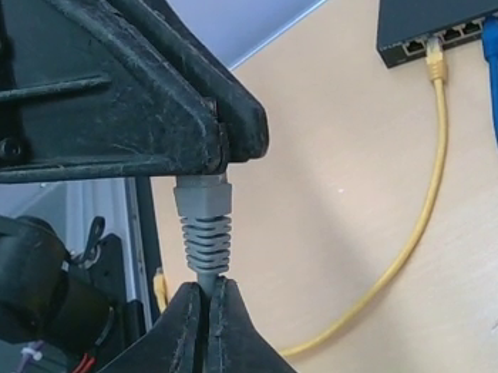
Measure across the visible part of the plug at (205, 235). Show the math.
Physical span ≈ 1.2 cm
Edge pixels: (183, 237), (231, 233)
Span in the image = √((231 - 183)² + (237 - 233)²) = 48 px
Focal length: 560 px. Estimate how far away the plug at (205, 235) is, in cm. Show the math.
Distance = focal length · physical span / span in the image = 560 · 1.2 / 48 = 14.0 cm
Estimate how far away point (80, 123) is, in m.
0.15
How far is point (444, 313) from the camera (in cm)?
34.0
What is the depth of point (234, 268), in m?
0.47
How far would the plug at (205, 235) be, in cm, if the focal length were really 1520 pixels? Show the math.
Distance = focal length · physical span / span in the image = 1520 · 1.2 / 48 = 38.0 cm
